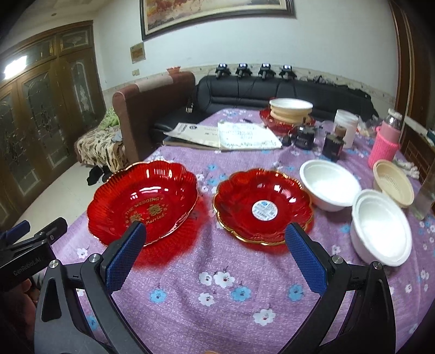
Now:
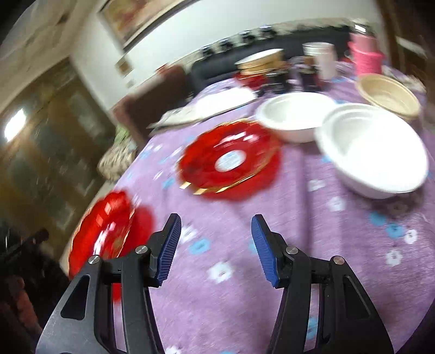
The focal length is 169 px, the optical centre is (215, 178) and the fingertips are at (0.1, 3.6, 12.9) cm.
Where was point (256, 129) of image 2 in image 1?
[293, 187]
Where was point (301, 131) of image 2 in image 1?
[334, 204]
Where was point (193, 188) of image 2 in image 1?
[227, 228]
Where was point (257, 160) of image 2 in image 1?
[293, 219]
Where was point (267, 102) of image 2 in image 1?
[305, 163]
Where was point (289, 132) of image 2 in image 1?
[324, 202]
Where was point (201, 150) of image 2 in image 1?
[235, 188]
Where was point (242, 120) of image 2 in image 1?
[280, 172]
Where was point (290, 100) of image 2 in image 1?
[323, 167]
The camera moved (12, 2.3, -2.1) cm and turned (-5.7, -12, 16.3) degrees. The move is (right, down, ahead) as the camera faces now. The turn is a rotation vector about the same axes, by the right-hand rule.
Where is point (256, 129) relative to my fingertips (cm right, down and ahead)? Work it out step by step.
Match in image 1: (293, 187)
Lens distortion: too large to triangulate
Depth ≈ 26.2 cm
Right of the camera ≈ 6.8 cm
Down from the camera ≈ -7.9 cm
Offset = (right, down, depth) − fingertips = (6.8, -7.9, 26.2) − (0.1, 3.6, 12.9) = (6.7, -11.5, 13.3) cm
If I closed now, would that point be between the fingertips? no
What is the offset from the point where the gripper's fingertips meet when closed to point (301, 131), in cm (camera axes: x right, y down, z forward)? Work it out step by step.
Match in image 1: (334, 204)
Lens distortion: too large to triangulate
Depth ≈ 19.4 cm
Right of the camera ≈ 11.4 cm
Down from the camera ≈ -6.1 cm
Offset = (right, down, depth) − fingertips = (11.4, -6.1, 19.4) − (0.1, 3.6, 12.9) = (11.3, -9.7, 6.5) cm
If I closed now, would that point be between the fingertips? no
